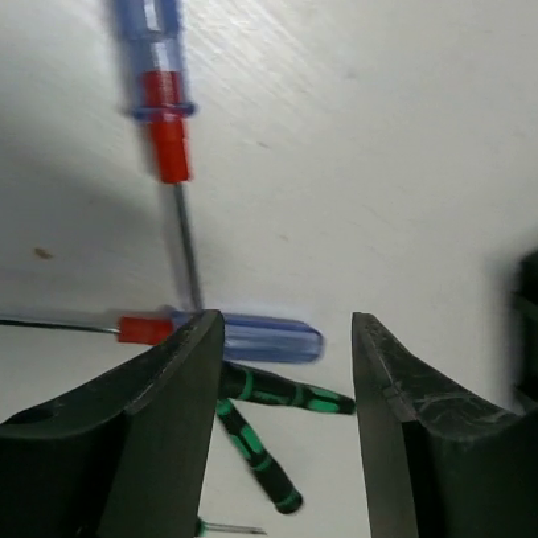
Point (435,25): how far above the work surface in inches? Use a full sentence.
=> Point (435,25) is 0.0 in above the work surface.
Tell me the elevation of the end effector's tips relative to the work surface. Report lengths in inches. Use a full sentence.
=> To bring its tips level with the work surface, the hand must descend 3.9 in.
